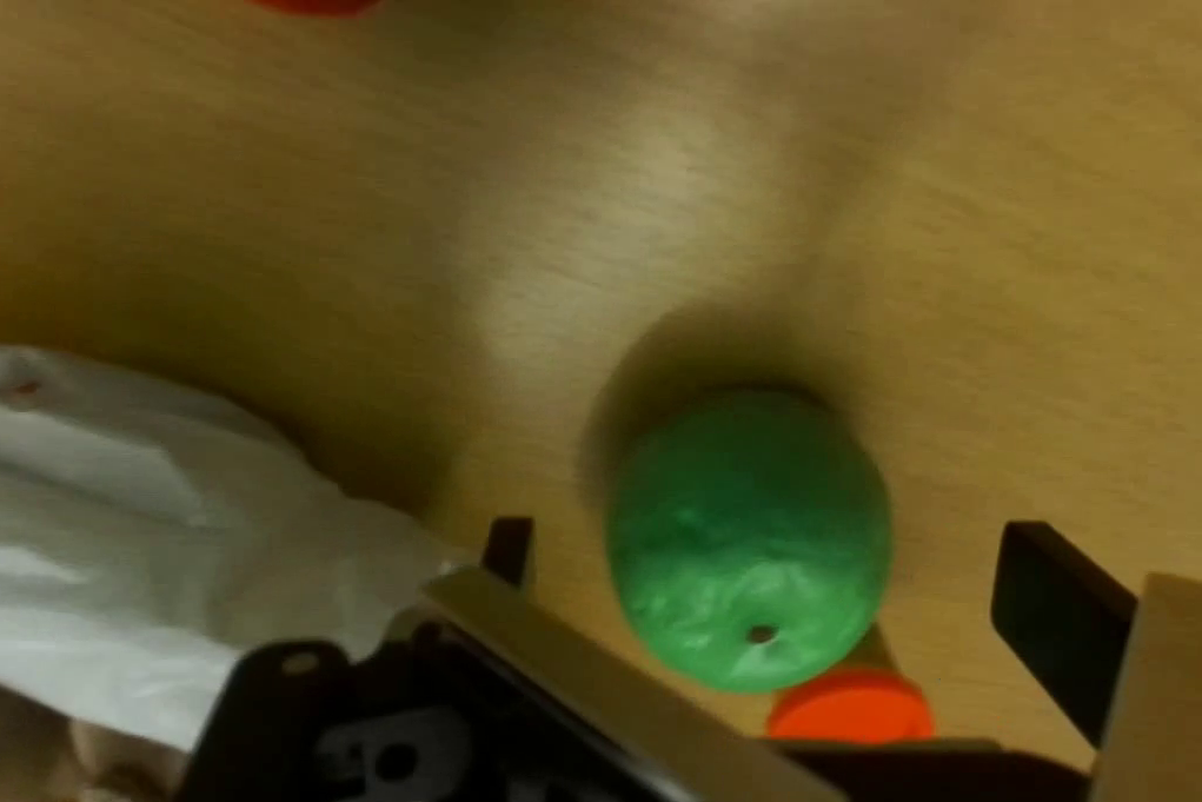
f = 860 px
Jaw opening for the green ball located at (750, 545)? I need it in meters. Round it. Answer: Probably around 0.08 m.
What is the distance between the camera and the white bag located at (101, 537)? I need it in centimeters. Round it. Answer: It's roughly 18 cm from the lens.
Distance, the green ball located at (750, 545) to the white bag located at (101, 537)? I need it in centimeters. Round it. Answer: Around 14 cm.
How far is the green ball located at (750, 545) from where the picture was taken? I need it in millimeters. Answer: Roughly 204 mm.
